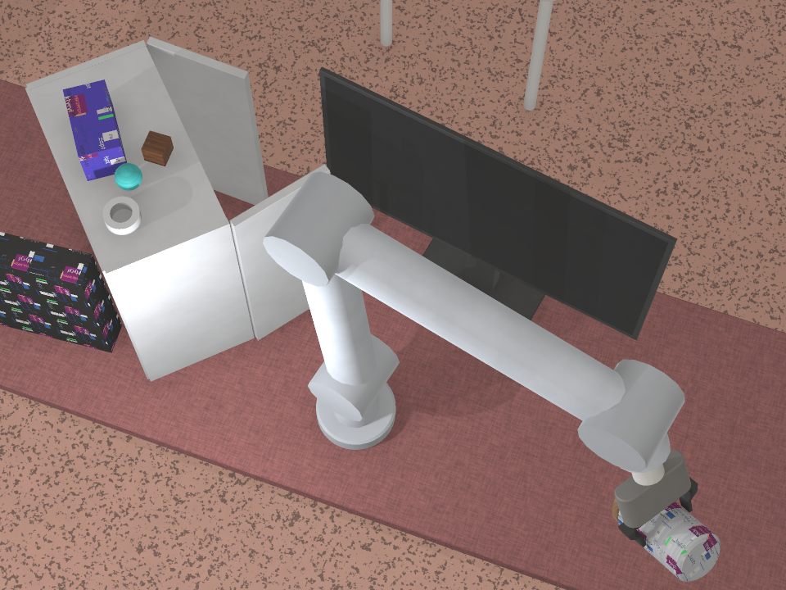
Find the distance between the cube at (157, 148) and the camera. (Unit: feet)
The distance from the camera to the cube at (157, 148) is 7.0 ft.
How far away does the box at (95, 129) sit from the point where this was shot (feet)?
The box at (95, 129) lies at roughly 6.9 ft from the camera.
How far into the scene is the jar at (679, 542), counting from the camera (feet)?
From the look of it, the jar at (679, 542) is 6.6 ft from the camera.
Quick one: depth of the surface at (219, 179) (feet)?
The range from the camera to the surface at (219, 179) is 8.5 ft.
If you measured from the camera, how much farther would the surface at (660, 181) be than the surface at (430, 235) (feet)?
From the viewpoint, the surface at (660, 181) is farther than the surface at (430, 235) by approximately 3.1 ft.
